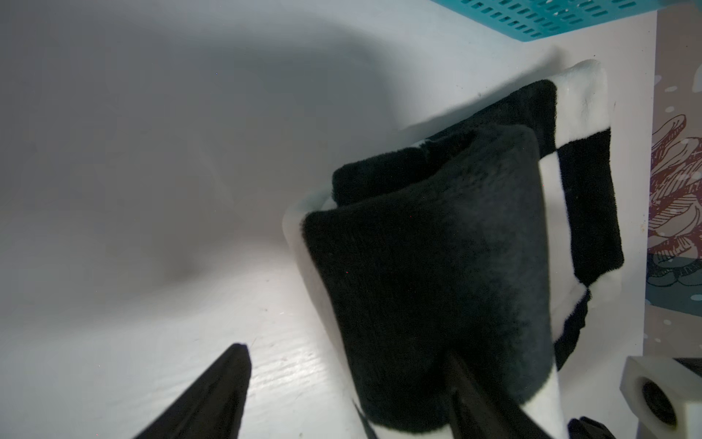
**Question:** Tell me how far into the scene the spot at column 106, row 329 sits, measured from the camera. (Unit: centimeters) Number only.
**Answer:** 10.9

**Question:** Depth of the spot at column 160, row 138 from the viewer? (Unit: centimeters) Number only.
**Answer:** 11.4

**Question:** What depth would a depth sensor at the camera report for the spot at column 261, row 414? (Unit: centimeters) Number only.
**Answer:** 14.0

